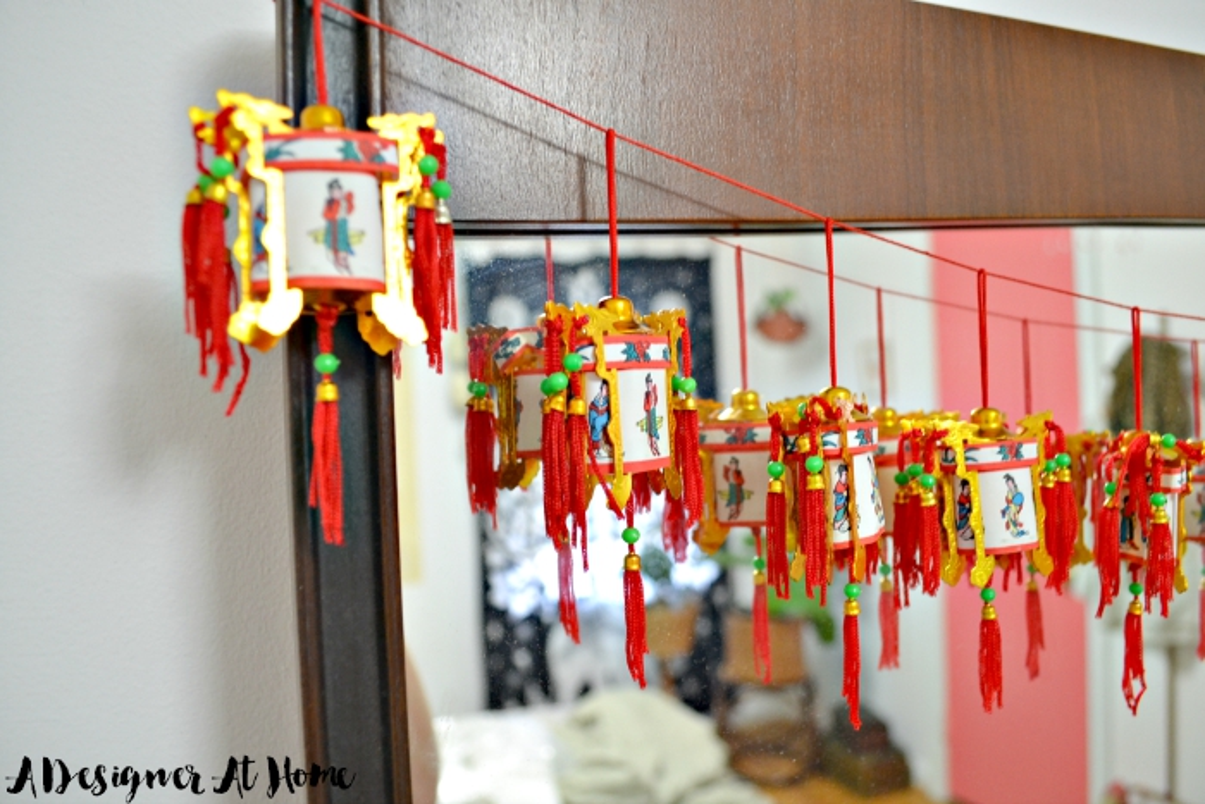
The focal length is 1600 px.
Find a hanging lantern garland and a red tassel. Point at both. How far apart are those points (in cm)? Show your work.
Hanging lantern garland: pixel (307, 245), depth ≈ 49.1 cm
Red tassel: pixel (327, 441), depth ≈ 50.4 cm
Offset in the image plane ≈ 6.1 cm
Depth offset = 50.4 - 49.1 = 1.3 cm
Total distance = sqrt(offset in the image plane^2 + depth offset^2) = sqrt(6.1^2 + 1.3^2) = 6.2 cm
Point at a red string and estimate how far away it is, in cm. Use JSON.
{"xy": [613, 212], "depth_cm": 57.9}
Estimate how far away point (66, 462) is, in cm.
59.5
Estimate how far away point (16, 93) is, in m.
0.590
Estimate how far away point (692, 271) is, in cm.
65.6
